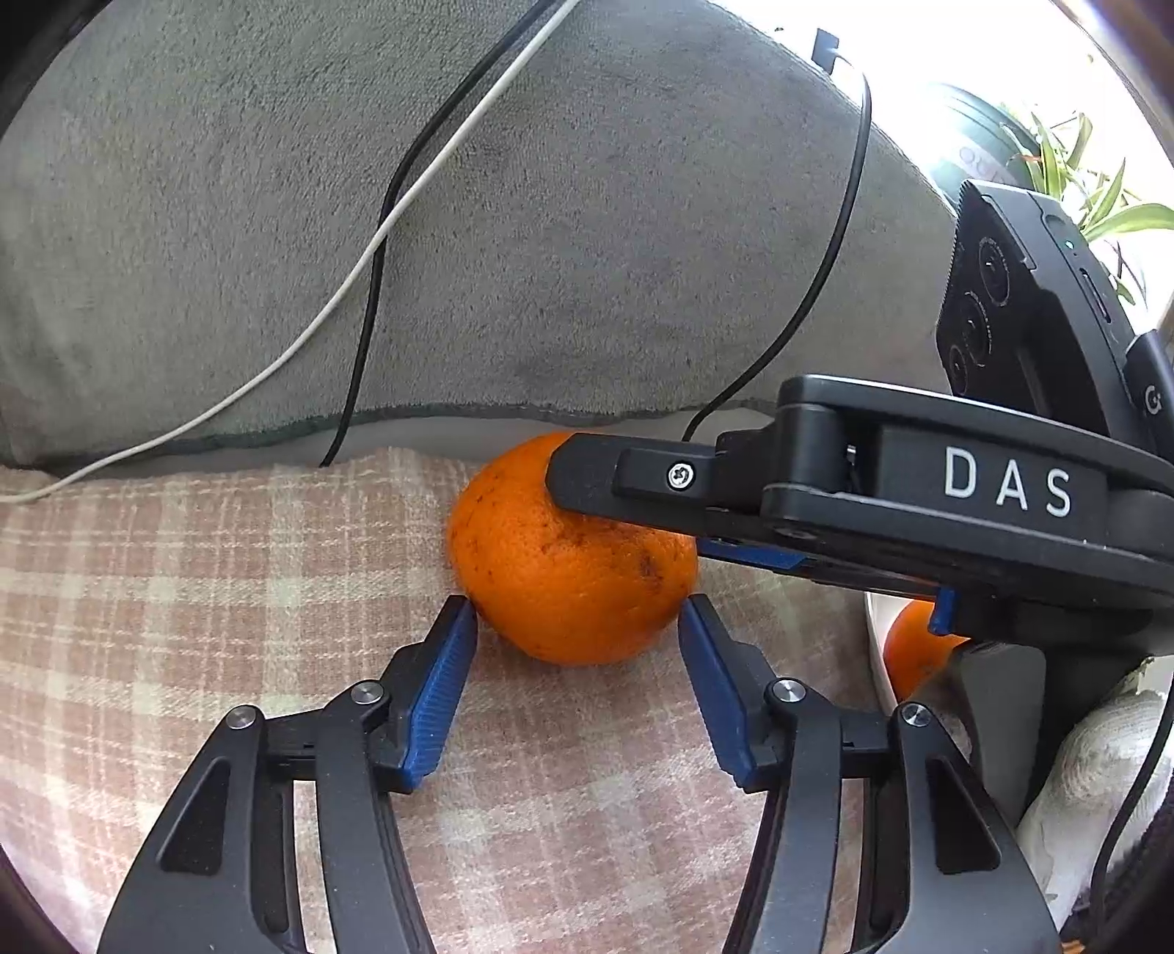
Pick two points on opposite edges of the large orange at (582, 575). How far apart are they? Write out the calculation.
Real span: about 6.8 cm
Edges: (470, 480), (657, 639)
Span in pixels = sqrt((657 - 470)^2 + (639 - 480)^2) = 245 px
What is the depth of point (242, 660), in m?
0.100
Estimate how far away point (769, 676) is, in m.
0.083
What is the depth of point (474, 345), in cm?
15.2
